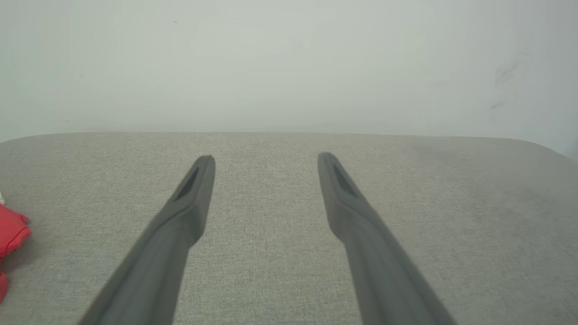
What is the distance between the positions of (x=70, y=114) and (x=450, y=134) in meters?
1.004

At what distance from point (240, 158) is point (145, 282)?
327mm

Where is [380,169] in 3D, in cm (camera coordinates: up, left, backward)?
(-0.9, -13.4, -39.0)

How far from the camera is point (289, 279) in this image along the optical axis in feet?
0.756

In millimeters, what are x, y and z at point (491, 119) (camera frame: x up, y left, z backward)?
(128, -597, -765)

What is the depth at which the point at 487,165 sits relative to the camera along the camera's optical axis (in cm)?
43.9

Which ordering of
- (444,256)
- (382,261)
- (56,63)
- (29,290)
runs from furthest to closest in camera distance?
(56,63)
(444,256)
(29,290)
(382,261)

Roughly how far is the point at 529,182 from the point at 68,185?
64.8cm

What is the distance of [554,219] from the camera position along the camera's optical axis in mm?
337

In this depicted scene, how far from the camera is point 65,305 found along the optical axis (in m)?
0.192

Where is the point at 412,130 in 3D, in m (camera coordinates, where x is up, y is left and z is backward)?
(0.092, -0.346, -0.740)

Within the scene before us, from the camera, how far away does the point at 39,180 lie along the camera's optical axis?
0.985 feet

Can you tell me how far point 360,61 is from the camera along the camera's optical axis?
23.85 inches

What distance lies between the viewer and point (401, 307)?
0.186ft

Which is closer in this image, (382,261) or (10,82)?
(382,261)

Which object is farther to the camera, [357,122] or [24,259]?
[357,122]

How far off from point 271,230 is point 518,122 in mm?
908

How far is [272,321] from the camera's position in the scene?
203mm

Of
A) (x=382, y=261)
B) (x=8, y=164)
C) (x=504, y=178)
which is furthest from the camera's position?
(x=504, y=178)

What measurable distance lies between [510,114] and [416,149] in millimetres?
546

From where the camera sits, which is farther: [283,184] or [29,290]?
[283,184]

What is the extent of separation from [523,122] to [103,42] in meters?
1.149

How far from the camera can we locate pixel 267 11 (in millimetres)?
516
